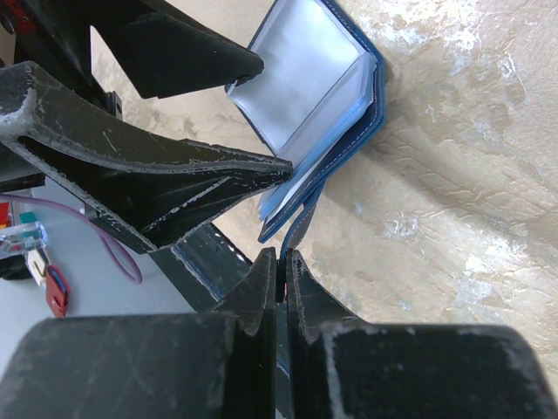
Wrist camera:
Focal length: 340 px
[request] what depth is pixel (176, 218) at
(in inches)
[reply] 7 inches or so.
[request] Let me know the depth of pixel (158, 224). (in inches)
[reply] 6 inches.
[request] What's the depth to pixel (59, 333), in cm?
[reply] Estimated at 3 centimetres.
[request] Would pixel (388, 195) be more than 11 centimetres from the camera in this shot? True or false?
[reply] True
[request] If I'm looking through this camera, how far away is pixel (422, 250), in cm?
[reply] It's 21 centimetres away.
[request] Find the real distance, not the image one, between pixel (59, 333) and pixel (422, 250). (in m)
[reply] I get 0.20 metres.
